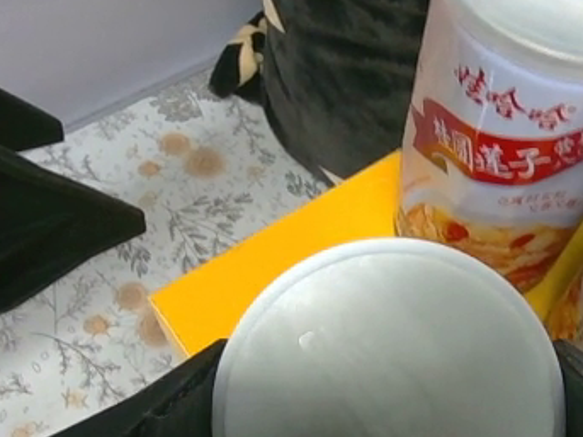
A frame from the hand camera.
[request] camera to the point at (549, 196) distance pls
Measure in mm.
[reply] Approximately 178 mm.
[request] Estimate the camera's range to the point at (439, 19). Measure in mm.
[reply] Approximately 159 mm.
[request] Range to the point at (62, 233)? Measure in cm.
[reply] Approximately 28.4 cm.
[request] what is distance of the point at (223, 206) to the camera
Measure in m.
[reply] Approximately 0.679 m.
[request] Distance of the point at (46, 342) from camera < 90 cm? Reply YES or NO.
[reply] YES.
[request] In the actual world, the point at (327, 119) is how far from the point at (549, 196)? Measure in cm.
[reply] Approximately 40.8 cm.
